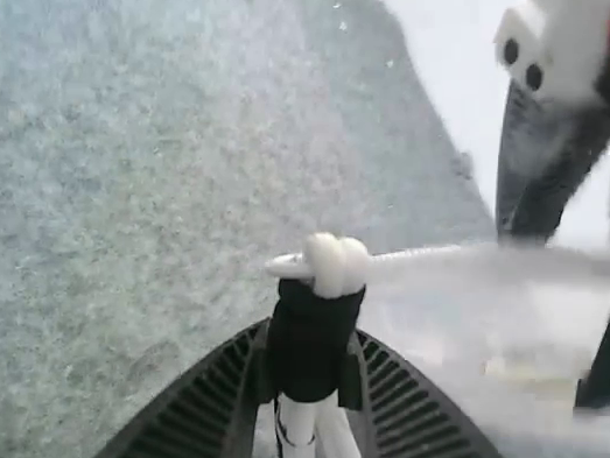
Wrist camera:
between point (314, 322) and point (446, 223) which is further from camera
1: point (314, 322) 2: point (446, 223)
2

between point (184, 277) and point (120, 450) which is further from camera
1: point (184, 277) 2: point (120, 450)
1

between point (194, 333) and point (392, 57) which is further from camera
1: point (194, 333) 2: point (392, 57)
2

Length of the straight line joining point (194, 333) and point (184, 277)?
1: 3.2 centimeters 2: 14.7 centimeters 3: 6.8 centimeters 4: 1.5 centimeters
1

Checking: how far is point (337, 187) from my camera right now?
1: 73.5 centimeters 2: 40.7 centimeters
2

